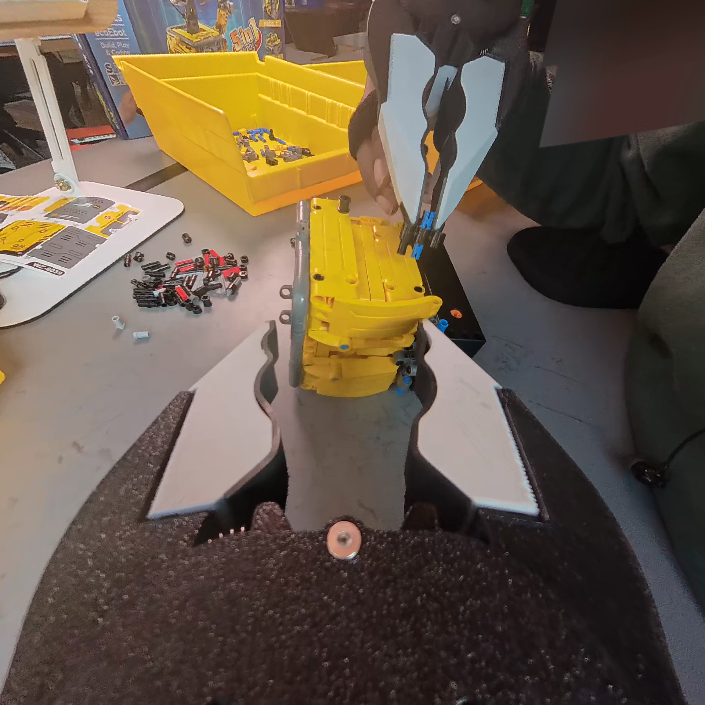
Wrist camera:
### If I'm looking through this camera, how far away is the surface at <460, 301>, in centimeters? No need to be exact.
Roughly 17 cm.

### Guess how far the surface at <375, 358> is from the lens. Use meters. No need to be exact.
Roughly 0.17 m.

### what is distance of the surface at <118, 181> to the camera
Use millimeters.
Roughly 386 mm.

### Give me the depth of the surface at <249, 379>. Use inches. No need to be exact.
Roughly 4 in.

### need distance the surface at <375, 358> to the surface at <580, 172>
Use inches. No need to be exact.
Roughly 12 in.

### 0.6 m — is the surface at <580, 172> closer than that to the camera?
Yes.

